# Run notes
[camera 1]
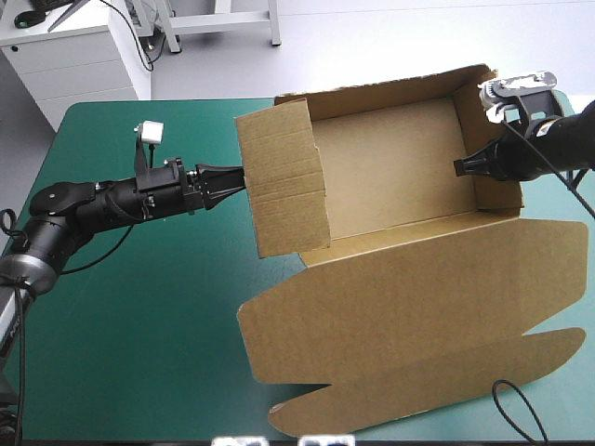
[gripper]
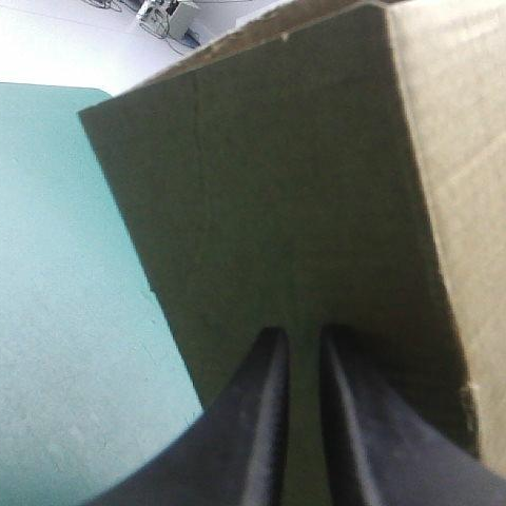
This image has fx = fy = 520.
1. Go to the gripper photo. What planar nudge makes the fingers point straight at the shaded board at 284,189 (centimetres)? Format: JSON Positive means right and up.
{"right_cm": -0.5, "up_cm": 4.1}
